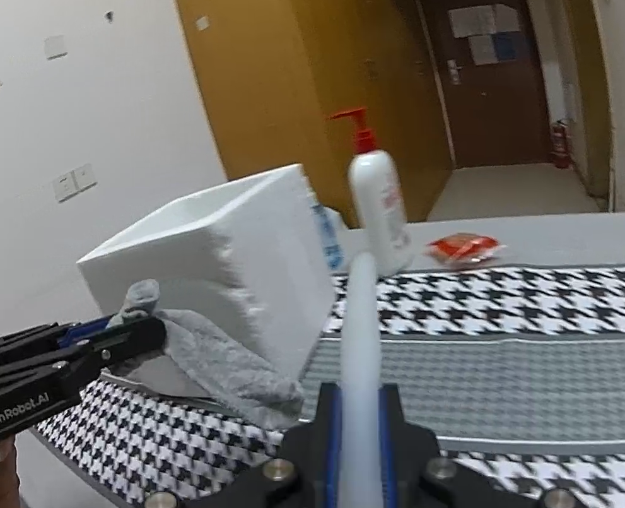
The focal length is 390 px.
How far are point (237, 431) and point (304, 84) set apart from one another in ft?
4.66

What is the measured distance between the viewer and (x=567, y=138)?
2.85 meters

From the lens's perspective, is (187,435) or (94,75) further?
(94,75)

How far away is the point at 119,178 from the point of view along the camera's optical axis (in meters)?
1.32

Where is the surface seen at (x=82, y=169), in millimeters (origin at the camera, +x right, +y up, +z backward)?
(-829, 319, -1188)

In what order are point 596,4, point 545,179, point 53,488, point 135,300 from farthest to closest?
point 545,179 > point 596,4 > point 53,488 > point 135,300

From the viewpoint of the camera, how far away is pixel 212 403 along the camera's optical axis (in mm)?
335

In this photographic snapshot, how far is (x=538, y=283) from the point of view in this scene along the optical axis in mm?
347

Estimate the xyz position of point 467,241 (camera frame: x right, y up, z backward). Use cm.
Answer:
(17.7, 1.7, -42.2)

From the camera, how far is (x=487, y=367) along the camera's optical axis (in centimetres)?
27.0

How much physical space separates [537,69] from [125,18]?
3358 mm

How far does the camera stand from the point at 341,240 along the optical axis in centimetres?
60.9

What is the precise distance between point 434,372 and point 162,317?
0.21 meters

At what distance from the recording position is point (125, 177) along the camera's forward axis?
4.421 ft

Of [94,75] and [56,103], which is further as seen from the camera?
[94,75]

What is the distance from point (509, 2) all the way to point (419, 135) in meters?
1.82

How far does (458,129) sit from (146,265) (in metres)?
3.82

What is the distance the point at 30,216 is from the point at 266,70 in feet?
3.48

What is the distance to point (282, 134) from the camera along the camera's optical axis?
1.60 meters

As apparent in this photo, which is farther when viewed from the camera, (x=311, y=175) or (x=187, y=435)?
(x=311, y=175)

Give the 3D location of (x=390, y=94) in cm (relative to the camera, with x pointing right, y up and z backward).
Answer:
(45.2, 98.8, -219.8)

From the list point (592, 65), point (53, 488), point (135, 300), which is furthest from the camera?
point (592, 65)

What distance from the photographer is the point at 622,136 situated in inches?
52.75
